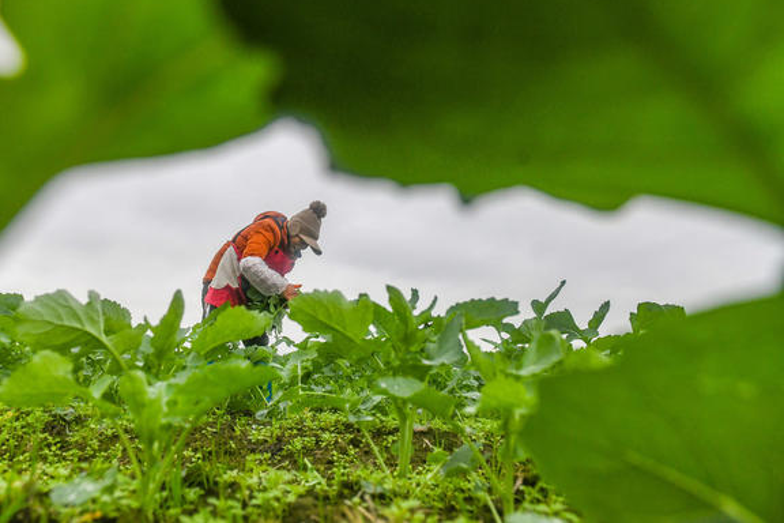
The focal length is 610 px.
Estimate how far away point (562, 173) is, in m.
0.586
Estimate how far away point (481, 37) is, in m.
0.542
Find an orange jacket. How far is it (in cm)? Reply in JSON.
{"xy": [255, 240], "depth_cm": 290.7}
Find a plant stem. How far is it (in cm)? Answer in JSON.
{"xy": [508, 466], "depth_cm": 97.4}
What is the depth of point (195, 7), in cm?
53.1
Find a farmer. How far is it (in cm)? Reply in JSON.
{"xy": [262, 259], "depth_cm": 283.5}
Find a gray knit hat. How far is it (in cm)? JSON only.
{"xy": [309, 225], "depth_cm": 352.1}
